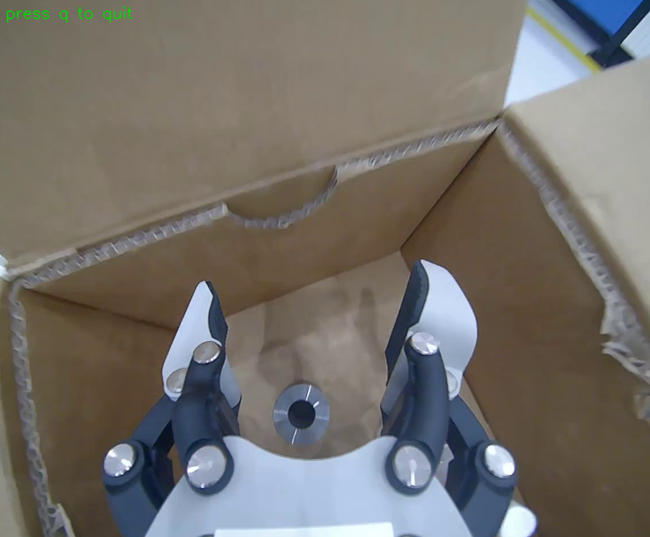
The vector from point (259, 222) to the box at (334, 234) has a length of 2.3 in.
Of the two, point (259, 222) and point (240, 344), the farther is point (240, 344).
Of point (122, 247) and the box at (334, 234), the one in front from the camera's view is point (122, 247).
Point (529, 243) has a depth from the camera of 5.5 in.
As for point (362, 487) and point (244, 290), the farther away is point (244, 290).
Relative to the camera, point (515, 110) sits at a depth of 5.2 in.
